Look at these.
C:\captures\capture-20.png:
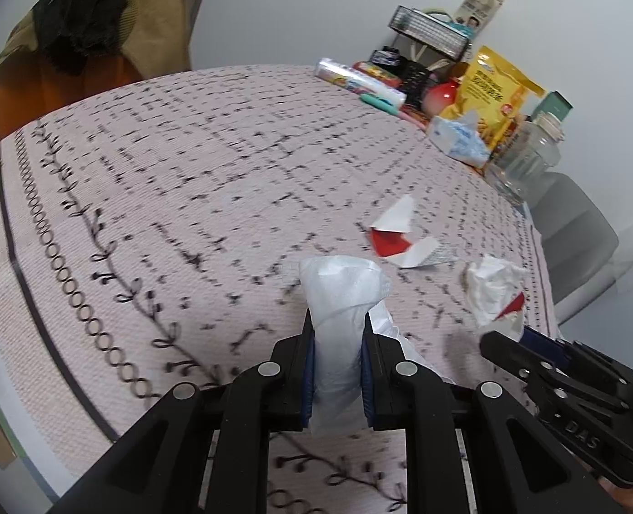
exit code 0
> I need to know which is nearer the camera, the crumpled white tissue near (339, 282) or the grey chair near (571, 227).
the crumpled white tissue
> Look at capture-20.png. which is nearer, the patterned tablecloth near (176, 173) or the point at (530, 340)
the point at (530, 340)
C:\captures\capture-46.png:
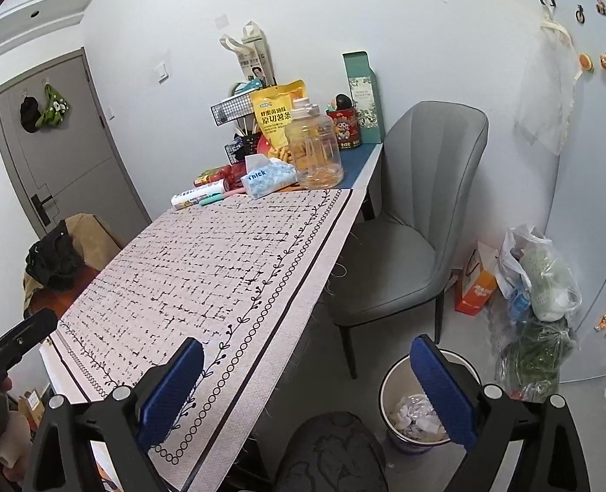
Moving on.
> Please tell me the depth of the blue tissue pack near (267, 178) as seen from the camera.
0.686 meters
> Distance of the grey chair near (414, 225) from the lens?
0.917 meters
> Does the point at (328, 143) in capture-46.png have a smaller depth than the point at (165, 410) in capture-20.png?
no
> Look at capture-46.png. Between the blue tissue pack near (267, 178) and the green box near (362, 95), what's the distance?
0.472 meters
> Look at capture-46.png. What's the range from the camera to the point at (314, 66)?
0.860 meters
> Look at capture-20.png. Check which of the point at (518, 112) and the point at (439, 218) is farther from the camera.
the point at (518, 112)
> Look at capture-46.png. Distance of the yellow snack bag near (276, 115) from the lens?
0.756 meters
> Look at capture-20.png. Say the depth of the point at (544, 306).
0.303 meters
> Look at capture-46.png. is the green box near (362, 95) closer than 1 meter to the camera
yes
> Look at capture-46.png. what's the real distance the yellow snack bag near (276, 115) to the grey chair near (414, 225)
0.615 meters
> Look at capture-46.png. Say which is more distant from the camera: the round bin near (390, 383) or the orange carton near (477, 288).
the orange carton
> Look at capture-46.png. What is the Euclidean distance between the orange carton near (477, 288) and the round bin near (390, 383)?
0.642 meters
